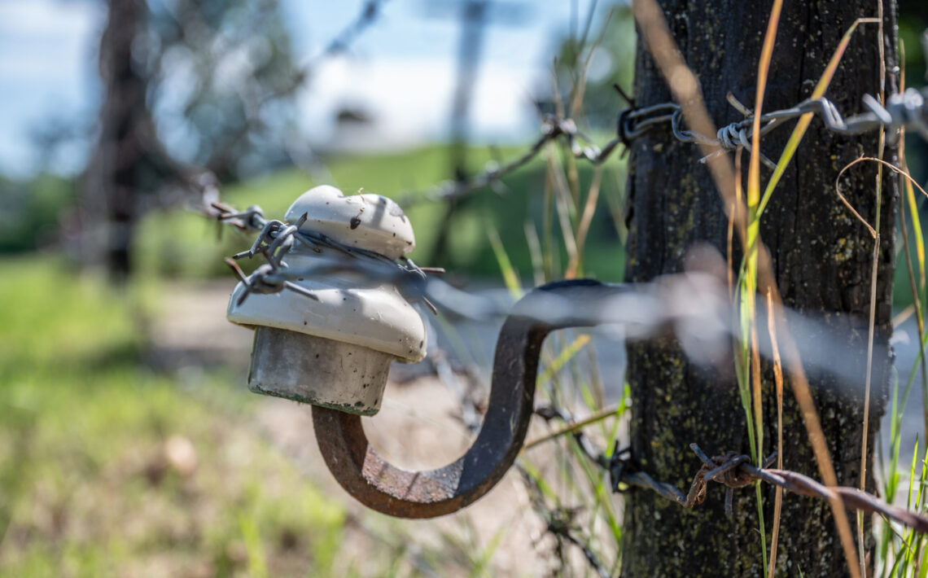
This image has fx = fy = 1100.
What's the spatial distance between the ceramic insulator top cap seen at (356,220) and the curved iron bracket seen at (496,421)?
Best guess: 10.6 centimeters.

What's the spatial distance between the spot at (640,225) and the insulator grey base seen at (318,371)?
Best guess: 15.6 centimeters.

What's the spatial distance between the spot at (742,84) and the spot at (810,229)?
Best guess: 6.4 centimeters.

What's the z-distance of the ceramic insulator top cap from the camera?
42.0 centimeters or so.

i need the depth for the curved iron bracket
It's about 45.9 centimeters away.

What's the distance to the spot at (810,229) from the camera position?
43.7 centimeters or so.

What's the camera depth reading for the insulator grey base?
Approximately 41.4 centimeters.

